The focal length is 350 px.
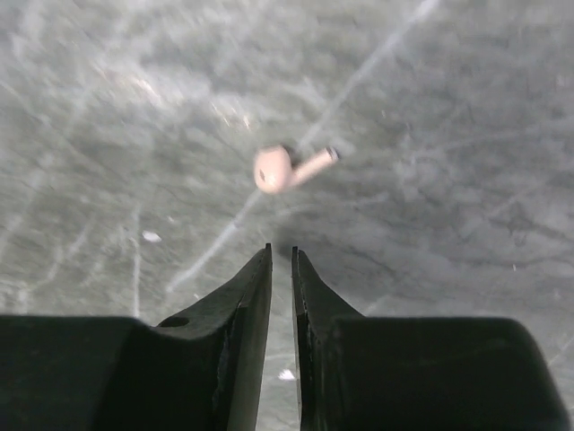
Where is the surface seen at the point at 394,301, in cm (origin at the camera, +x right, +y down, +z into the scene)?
(4.7, 4.1, 16.3)

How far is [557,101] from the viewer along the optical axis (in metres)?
0.116

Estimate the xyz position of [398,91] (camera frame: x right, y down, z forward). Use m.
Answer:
(0.037, -0.042, 0.122)

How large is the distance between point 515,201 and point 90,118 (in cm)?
17.2

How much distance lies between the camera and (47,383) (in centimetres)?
3.0

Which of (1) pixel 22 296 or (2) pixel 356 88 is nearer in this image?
(2) pixel 356 88

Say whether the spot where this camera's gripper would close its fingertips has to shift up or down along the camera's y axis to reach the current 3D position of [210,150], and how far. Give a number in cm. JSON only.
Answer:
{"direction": "up", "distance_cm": 4.4}

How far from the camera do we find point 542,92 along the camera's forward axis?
116 mm

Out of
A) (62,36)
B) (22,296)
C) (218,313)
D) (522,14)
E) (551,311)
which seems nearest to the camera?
(218,313)

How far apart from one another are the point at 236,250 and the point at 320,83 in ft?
0.269

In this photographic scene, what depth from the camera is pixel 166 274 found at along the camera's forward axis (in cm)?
17.6

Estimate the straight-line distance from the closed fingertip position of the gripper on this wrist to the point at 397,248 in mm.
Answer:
50

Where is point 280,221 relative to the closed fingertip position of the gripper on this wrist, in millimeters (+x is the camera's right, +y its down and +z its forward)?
(0, -15, 3)

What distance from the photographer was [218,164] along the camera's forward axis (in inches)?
5.69

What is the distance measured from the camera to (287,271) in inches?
6.46

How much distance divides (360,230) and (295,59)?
0.072m

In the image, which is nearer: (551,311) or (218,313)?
(218,313)

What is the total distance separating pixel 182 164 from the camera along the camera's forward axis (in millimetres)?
147

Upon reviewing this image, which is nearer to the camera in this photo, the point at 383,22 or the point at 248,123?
the point at 383,22

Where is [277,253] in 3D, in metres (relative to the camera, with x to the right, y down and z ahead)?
(-0.007, 0.018, 0.160)

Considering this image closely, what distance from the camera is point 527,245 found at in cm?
14.1

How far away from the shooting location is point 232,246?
0.162 metres

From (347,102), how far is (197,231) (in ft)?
0.284

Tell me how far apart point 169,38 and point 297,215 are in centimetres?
8.2

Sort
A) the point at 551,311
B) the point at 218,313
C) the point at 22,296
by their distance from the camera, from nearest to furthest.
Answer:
the point at 218,313, the point at 551,311, the point at 22,296

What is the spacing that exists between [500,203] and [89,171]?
17.2 cm

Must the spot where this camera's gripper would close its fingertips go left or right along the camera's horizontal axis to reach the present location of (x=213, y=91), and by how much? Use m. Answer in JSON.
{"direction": "left", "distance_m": 0.024}
